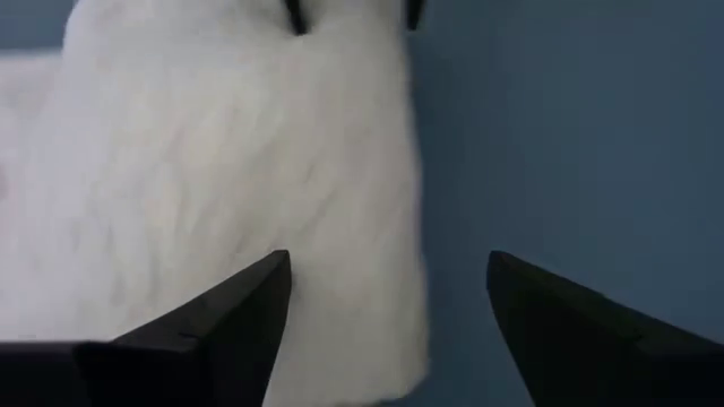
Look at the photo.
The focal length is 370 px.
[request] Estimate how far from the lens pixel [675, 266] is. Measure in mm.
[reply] Roughly 158 mm.
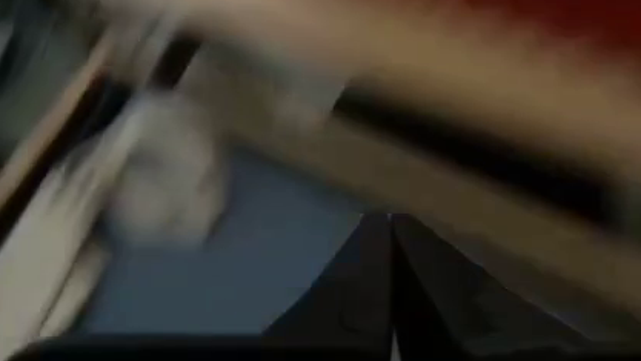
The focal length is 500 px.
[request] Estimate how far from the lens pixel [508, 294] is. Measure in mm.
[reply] Roughly 69 mm.
